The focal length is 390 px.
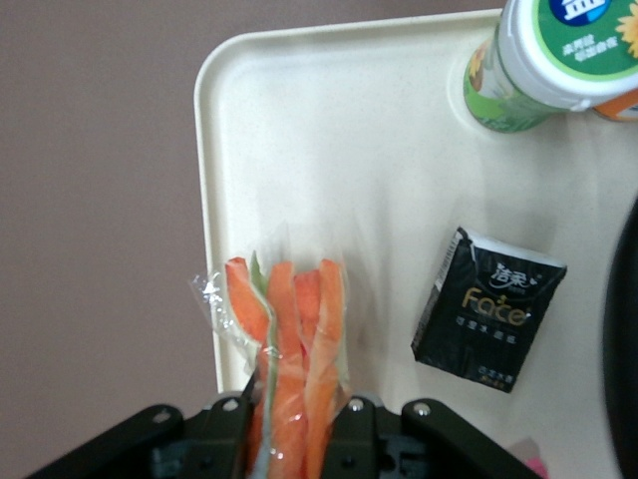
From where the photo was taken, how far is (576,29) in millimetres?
121

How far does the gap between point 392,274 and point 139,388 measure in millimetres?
181

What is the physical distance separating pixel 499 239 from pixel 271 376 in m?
0.149

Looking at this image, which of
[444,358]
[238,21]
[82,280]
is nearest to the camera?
[444,358]

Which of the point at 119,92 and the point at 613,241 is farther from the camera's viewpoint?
the point at 119,92

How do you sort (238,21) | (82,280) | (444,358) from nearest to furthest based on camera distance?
(444,358), (238,21), (82,280)

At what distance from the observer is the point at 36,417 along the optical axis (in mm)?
262

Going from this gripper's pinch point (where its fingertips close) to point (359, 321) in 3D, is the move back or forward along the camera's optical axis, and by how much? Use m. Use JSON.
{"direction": "forward", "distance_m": 0.071}

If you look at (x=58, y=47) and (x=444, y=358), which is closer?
(x=444, y=358)

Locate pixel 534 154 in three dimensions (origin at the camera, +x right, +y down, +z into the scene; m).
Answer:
(0.113, -0.046, 0.203)

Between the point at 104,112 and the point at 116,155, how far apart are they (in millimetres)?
26

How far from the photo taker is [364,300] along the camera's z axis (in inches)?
8.81

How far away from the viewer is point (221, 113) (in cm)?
22.0

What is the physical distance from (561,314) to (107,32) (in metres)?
0.308

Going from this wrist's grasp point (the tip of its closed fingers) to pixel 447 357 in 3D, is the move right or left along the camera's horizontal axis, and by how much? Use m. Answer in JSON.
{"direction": "right", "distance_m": 0.073}

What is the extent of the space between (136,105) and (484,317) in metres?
0.229

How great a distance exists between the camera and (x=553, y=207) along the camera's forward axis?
0.673ft

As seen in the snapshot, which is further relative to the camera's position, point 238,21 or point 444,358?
point 238,21

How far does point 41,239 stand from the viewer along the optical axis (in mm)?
246

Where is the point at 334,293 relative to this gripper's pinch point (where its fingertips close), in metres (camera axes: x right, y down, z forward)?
(0.014, -0.031, 0.005)

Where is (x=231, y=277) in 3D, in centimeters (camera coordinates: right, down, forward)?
(-4.2, 1.7, 17.5)

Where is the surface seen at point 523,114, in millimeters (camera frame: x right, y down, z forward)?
(89, -56, 169)

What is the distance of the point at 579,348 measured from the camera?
8.35 inches

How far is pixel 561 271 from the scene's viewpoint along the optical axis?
0.181 meters

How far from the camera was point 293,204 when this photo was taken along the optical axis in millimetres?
222

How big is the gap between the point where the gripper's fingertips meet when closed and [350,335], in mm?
77

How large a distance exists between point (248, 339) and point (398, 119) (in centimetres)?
14.1
